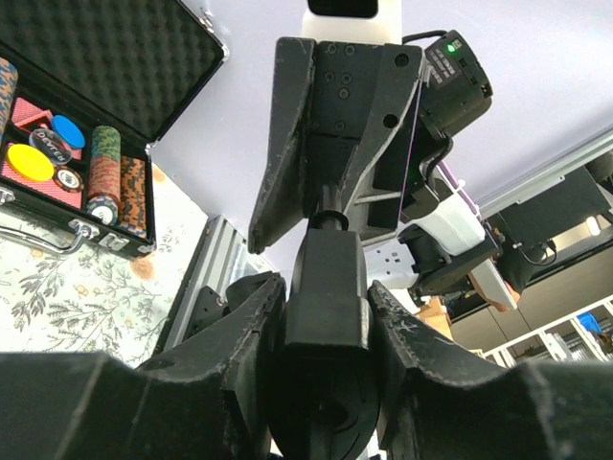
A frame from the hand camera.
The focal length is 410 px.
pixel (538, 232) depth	93.1 cm
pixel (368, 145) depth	19.5 cm
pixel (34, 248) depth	47.2 cm
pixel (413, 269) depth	56.4 cm
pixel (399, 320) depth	10.0 cm
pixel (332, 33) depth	23.8 cm
